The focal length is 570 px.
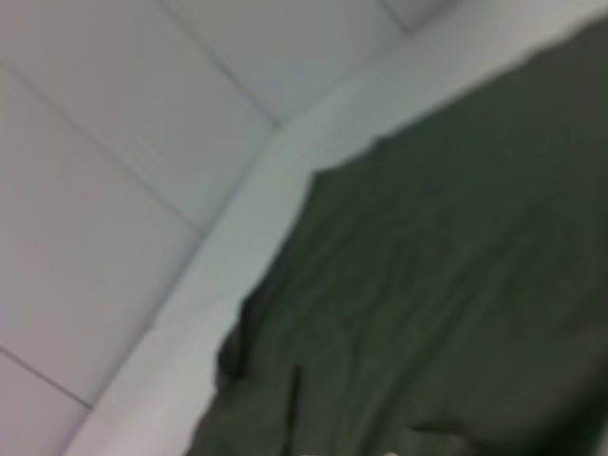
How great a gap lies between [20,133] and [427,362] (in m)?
0.830

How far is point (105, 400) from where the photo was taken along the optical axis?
2.975ft

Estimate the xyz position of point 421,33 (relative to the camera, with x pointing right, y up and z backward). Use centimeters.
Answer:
(18.9, 33.6, -98.2)

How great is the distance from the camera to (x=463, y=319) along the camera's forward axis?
396 millimetres

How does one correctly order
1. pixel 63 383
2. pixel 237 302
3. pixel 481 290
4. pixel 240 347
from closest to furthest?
pixel 481 290 → pixel 240 347 → pixel 237 302 → pixel 63 383

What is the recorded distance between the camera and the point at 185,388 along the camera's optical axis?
68.8cm

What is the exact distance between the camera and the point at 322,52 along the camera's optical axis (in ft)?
3.708

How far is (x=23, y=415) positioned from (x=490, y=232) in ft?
2.516

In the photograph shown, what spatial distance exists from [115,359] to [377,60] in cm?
71.4

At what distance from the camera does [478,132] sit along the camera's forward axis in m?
0.570

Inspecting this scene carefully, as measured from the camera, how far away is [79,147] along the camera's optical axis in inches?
40.00

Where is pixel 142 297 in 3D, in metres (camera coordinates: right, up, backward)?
(-0.299, -0.118, -1.039)

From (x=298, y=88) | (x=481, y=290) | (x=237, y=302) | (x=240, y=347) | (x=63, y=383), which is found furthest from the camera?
(x=298, y=88)

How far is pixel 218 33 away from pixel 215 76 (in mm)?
97

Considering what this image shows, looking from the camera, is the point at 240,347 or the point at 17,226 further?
the point at 17,226

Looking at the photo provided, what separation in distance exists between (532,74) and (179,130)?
2.497 ft

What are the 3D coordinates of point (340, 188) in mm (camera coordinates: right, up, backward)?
(39, 56, -735)

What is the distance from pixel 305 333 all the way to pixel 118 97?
2.393 feet

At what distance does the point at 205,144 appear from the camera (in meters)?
1.194

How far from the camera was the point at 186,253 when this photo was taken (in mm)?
1114

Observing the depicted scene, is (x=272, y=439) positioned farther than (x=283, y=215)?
No

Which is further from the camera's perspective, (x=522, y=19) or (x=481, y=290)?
(x=522, y=19)

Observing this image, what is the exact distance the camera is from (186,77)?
119.4cm
